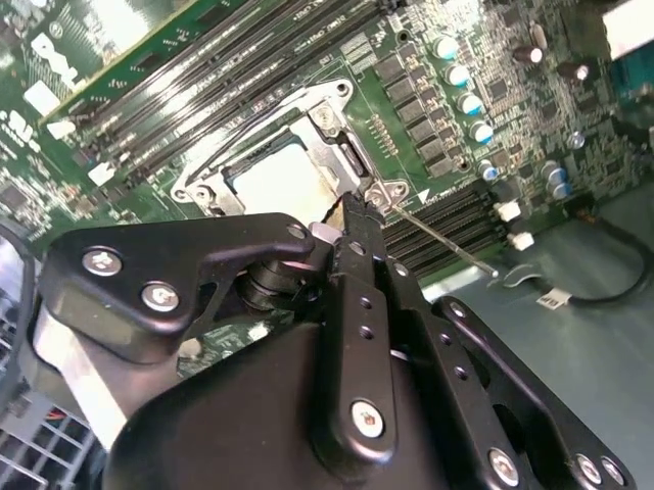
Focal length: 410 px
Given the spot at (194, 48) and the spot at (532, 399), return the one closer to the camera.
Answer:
The spot at (532, 399).
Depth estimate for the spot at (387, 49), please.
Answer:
168 millimeters.
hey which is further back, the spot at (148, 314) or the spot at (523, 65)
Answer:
The spot at (523, 65).
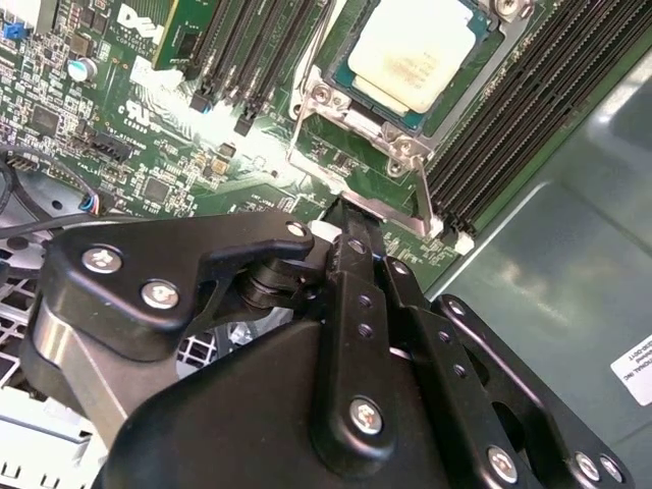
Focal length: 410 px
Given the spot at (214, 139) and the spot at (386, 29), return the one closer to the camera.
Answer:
The spot at (386, 29).
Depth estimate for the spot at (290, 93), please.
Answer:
185 millimeters.
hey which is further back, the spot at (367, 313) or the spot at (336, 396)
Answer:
The spot at (367, 313).
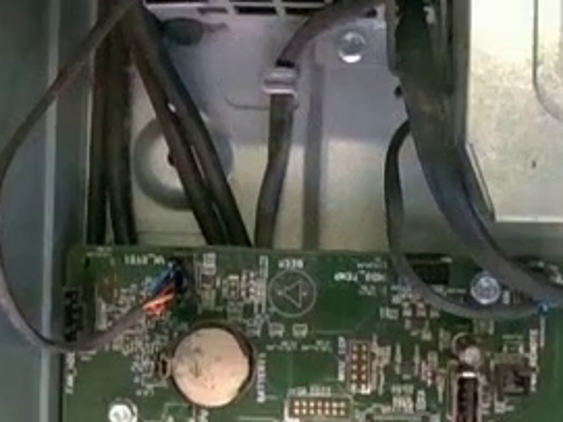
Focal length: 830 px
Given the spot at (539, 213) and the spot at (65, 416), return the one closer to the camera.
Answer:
The spot at (539, 213).
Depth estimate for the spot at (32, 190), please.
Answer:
207 millimeters.
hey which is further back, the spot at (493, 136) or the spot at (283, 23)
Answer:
The spot at (283, 23).
